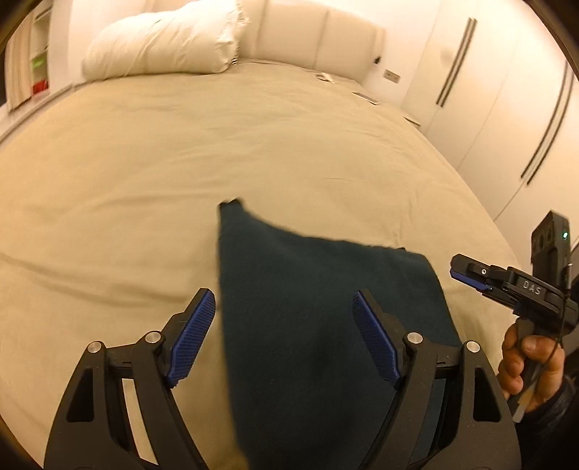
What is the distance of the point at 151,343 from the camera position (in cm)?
6.7

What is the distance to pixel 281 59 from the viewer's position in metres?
1.541

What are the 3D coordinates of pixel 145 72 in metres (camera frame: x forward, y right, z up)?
(0.745, -0.741, 0.863)

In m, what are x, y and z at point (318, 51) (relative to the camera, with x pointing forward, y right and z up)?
(1.542, 0.275, 1.735)

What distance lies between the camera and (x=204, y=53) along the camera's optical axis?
794mm

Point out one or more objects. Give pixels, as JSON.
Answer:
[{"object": "padded headboard", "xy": [318, 36]}, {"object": "white bundled duvet", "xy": [163, 43]}, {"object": "dark teal garment", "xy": [290, 253]}, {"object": "beige bed sheet", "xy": [181, 163]}]

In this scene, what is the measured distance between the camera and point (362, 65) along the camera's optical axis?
174.4 centimetres

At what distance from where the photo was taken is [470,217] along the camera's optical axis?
471mm

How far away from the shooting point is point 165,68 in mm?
778

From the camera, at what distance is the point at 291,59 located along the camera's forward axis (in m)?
1.562

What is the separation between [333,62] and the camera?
5.472 feet
